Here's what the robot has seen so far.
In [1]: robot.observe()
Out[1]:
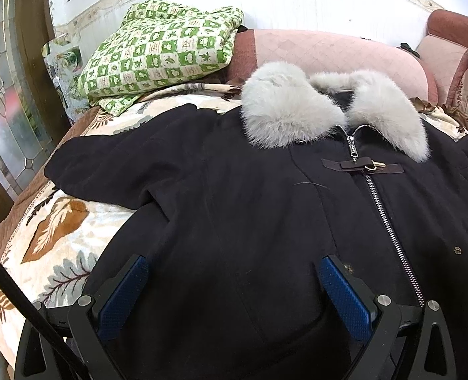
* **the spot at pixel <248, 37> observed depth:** 50 centimetres
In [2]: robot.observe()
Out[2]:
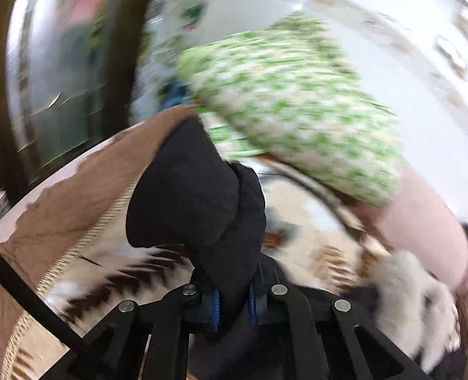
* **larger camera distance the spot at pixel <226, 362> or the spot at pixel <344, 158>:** the spot at pixel <344, 158>
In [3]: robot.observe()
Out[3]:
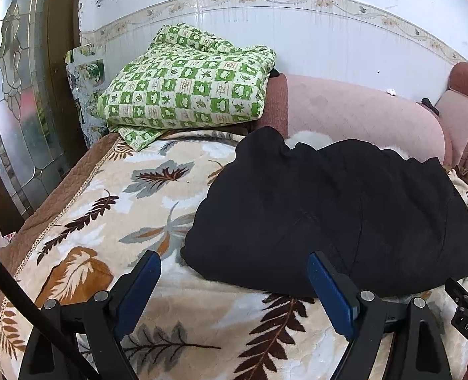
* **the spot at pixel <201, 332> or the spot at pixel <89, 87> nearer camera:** the spot at pixel <201, 332>
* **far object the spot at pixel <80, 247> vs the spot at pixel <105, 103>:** the spot at pixel <105, 103>
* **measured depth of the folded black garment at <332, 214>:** 19 centimetres
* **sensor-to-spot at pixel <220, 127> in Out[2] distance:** 42 centimetres
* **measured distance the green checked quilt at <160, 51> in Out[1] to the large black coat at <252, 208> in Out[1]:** 48 centimetres
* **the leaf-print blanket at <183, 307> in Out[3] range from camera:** 20 centimetres
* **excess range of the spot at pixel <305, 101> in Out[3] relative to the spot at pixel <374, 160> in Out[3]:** 26 centimetres
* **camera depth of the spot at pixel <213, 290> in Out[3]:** 22 centimetres
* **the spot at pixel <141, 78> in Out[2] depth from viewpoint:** 57 centimetres
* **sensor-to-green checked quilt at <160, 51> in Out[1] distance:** 41 centimetres
